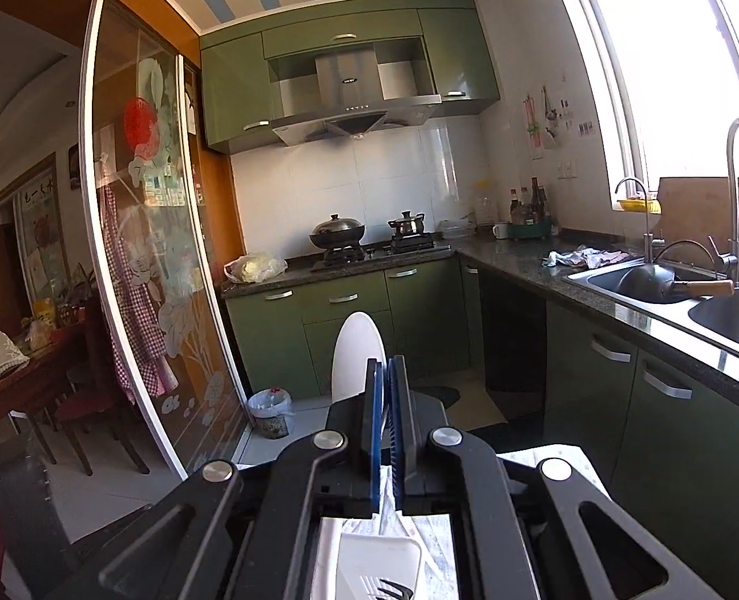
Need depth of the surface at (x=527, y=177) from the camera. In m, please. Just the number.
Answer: 1.81
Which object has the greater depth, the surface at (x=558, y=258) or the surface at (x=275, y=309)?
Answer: surface at (x=275, y=309)
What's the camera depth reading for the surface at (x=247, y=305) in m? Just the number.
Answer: 1.81
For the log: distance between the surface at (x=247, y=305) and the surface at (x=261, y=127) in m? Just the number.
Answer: 0.99
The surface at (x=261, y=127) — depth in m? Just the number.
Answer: 1.73
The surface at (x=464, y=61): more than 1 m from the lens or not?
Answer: yes
